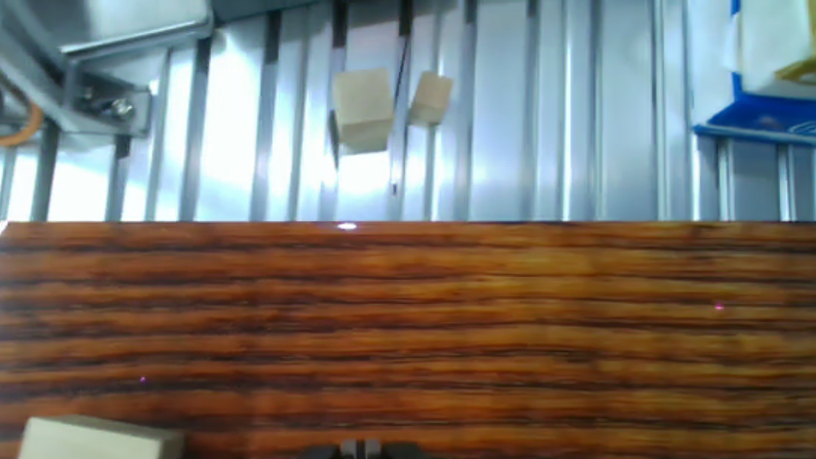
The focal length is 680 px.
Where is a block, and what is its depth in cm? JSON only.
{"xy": [360, 88], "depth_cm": 38.0}
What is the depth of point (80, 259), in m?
0.381
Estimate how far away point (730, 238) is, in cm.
41.2
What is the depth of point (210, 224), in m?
0.390
